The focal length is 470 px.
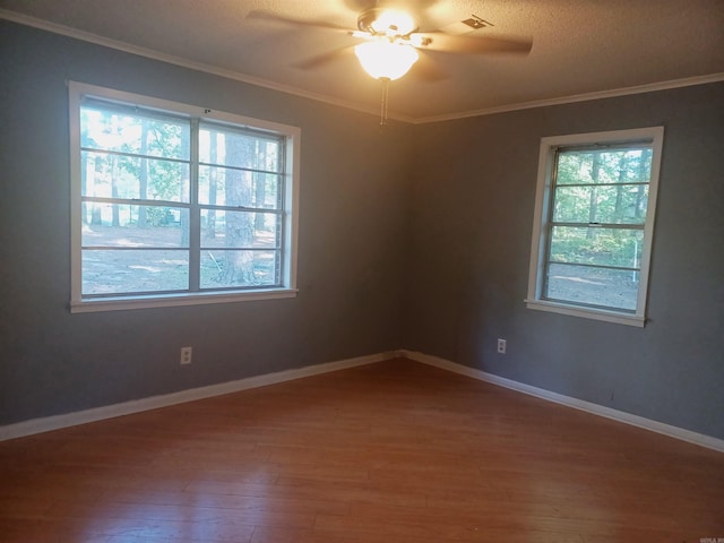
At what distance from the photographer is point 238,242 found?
12.2ft

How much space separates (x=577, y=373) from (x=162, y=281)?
3.18m

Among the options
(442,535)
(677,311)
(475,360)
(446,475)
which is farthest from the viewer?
(475,360)

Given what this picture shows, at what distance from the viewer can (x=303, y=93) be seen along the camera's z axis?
379 cm

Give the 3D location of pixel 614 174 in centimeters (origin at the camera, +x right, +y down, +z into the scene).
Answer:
(188, -72, 351)

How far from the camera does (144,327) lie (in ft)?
10.5

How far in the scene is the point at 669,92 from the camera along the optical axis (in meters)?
3.16

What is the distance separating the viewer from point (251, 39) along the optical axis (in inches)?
108

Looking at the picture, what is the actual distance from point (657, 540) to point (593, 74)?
2.64 meters

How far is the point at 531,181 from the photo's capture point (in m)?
3.86

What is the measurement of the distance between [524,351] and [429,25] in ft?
8.82

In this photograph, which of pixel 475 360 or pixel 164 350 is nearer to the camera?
pixel 164 350

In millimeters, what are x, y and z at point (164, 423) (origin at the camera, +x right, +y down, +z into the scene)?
(-1284, 989, 3074)

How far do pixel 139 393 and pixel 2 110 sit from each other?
6.19 ft

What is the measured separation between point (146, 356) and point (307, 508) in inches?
65.4

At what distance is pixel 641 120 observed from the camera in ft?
10.8

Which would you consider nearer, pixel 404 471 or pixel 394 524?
pixel 394 524

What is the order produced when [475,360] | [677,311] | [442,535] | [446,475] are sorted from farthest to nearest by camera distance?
[475,360] > [677,311] > [446,475] > [442,535]

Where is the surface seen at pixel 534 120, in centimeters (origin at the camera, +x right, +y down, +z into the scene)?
(139, -122, 382)

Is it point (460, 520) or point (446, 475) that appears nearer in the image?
point (460, 520)

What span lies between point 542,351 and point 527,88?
2.04 m

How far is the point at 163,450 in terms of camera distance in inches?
107

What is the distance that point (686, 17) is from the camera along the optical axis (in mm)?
2189
